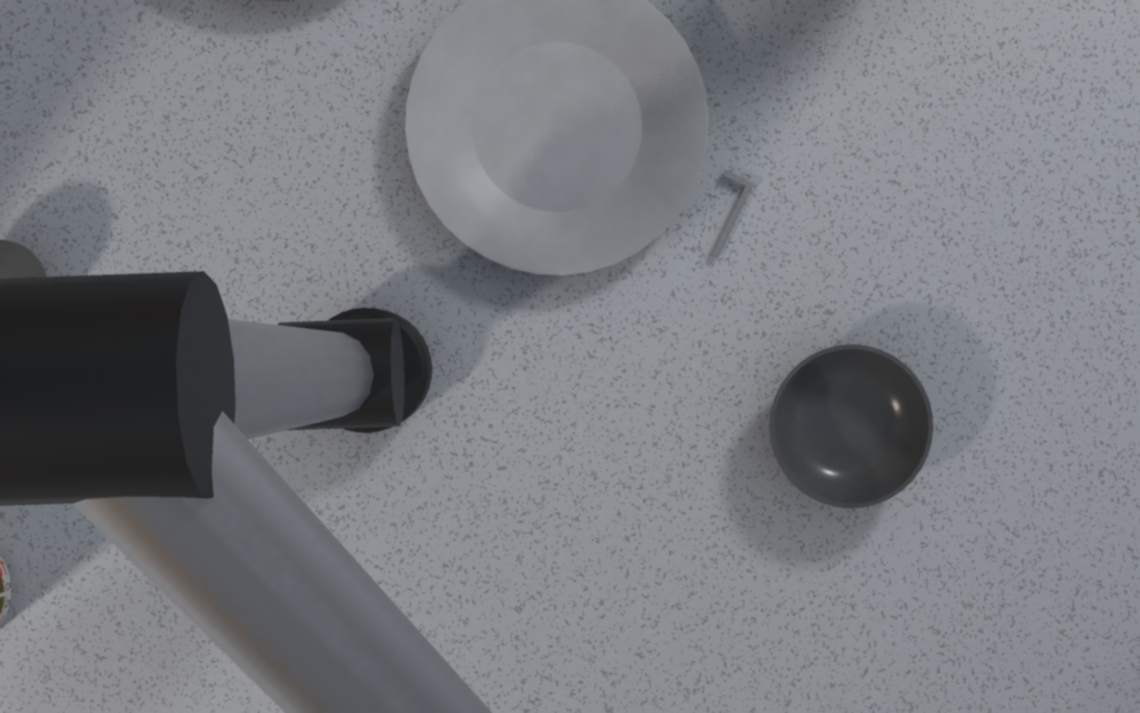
**Question:** Estimate the distance between the camera and the plate at (557, 129).
A. 158 cm
B. 92 cm
**Answer:** B

**Question:** How far off is the hex key at (734, 211) from the plate at (557, 129)?
A. 6 cm
B. 27 cm
C. 13 cm
**Answer:** C

**Question:** Where along the depth axis is the hex key at (734, 211), counting from the camera?
A. 191 cm
B. 44 cm
C. 21 cm
D. 92 cm
**Answer:** D

